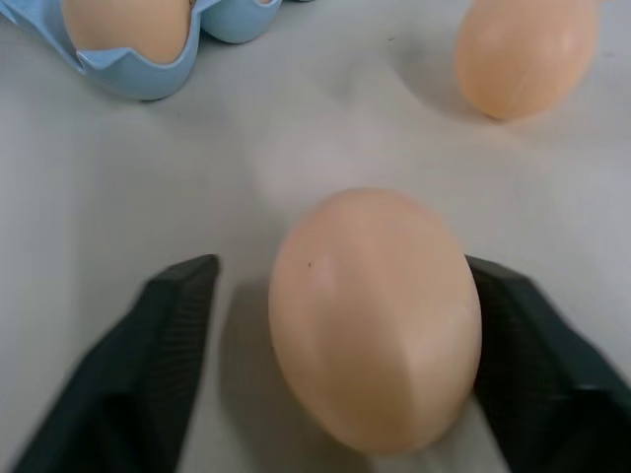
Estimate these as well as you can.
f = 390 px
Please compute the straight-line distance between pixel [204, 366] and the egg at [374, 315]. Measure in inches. They're about 1.8 inches apart.
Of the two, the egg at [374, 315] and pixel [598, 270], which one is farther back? Pixel [598, 270] is more distant.
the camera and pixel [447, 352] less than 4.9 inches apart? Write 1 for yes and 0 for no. 1
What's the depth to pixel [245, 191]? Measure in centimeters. Its depth is about 12.2 centimeters.
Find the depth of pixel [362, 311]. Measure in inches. Its depth is about 2.6 inches.
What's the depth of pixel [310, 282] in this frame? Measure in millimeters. The depth is 71 millimeters.
